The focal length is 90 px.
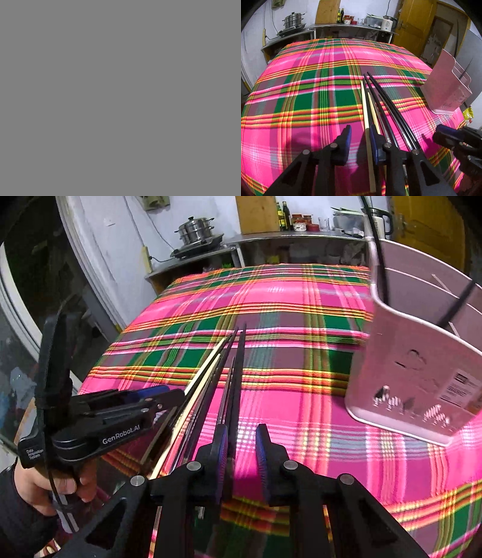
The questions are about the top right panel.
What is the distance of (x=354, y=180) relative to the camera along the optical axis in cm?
8.7

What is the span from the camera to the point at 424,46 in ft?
7.125

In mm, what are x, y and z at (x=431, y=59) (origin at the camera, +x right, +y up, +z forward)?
(2870, 1742, 2550)

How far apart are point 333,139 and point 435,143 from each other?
0.190 m

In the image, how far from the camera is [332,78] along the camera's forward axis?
0.602 feet

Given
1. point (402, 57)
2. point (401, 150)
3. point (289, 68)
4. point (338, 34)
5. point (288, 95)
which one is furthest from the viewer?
point (338, 34)

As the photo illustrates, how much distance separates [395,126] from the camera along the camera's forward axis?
14.2 cm

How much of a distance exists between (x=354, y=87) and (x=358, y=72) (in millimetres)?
48

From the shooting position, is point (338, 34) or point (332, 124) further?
point (338, 34)

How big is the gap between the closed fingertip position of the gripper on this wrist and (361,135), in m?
0.011

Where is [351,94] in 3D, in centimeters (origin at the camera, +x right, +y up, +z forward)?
(-1.6, 1.7, 16.9)

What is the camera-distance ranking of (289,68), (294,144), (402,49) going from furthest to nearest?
1. (402,49)
2. (289,68)
3. (294,144)

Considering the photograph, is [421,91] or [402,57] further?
[402,57]

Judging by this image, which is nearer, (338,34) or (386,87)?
(386,87)

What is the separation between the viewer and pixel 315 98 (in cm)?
14.9

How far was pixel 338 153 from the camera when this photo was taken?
0.072 meters

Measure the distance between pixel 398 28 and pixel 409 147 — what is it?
154.4 cm

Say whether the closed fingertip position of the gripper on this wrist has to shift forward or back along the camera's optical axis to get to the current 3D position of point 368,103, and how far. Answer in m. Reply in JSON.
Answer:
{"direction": "forward", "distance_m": 0.030}

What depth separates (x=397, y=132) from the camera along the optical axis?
0.136m

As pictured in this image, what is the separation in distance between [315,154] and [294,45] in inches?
20.17

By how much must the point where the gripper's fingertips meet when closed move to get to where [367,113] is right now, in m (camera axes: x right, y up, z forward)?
(0.011, 0.020, 0.016)

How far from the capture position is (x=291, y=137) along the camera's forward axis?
102 millimetres

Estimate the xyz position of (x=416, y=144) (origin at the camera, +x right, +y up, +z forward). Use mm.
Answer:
(95, -67, 123)

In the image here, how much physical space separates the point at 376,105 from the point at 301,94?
14.1cm

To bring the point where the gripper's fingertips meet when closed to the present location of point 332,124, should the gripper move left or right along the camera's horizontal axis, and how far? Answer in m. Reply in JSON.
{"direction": "left", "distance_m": 0.039}

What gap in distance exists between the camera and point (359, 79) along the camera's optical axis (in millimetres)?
196

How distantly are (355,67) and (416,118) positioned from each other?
0.178m
